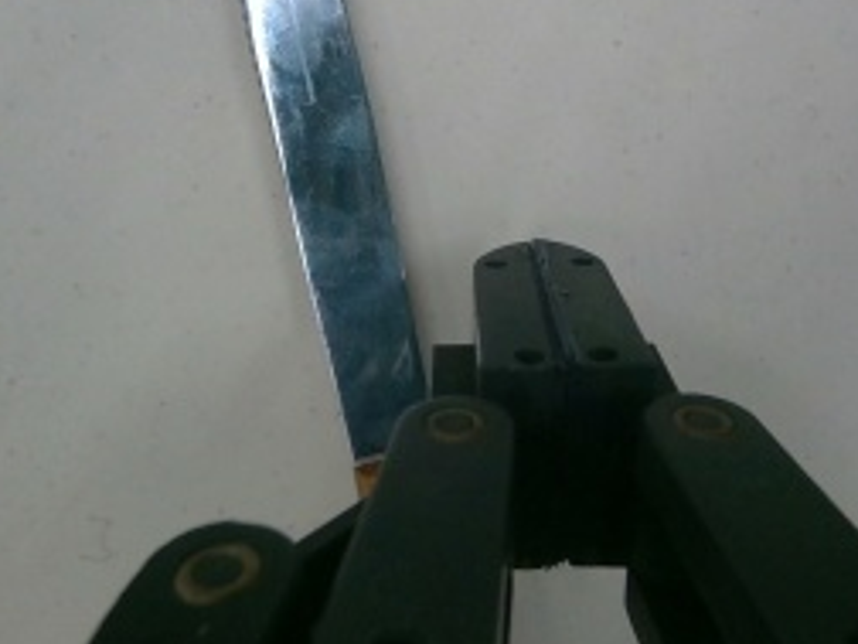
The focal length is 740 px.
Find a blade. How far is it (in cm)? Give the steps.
Position in the image: (304, 56)
Edge pixels: (282, 157), (371, 136)
Size in pixels = sqrt((371 - 282)^2 + (157 - 136)^2) = 91 px
Actual size ≈ 1.4 cm
Distance from the camera = focal length * actual size / size in pixels = 740 * 1.4 / 91 = 11.4 cm
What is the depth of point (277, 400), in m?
0.113
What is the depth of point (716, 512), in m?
0.058
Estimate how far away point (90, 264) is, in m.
0.110
